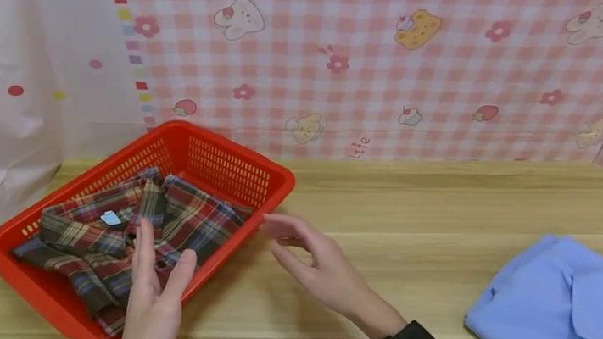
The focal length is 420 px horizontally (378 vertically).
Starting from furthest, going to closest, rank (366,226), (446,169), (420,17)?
(446,169) > (366,226) > (420,17)

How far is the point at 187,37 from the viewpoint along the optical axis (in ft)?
1.954

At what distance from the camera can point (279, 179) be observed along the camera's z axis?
2.073ft

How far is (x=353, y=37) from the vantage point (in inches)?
23.95

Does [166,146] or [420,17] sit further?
[166,146]

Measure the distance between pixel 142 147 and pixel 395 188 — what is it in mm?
446

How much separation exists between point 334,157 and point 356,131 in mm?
74

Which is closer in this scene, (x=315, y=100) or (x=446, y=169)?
(x=315, y=100)

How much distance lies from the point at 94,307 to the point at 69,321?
0.033m

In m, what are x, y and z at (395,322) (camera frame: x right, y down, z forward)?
(0.094, 0.171, 0.463)

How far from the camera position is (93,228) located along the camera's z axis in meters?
0.581

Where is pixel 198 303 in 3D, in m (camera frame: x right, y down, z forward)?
(-0.140, 0.200, 0.595)

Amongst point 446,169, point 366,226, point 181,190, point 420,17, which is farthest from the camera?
point 446,169

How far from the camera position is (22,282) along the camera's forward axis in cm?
49.4

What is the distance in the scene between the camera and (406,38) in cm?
61.6

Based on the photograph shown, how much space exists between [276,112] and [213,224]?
0.773ft

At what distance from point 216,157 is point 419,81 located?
1.182 ft

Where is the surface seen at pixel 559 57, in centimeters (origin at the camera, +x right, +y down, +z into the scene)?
(39.1, -19.1, 65.4)

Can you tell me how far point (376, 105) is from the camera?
0.717 m

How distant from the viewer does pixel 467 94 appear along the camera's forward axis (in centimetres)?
70.1

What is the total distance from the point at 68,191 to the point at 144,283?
0.284 m

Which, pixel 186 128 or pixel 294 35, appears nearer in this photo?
pixel 294 35

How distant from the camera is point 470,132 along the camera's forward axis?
76.9 cm
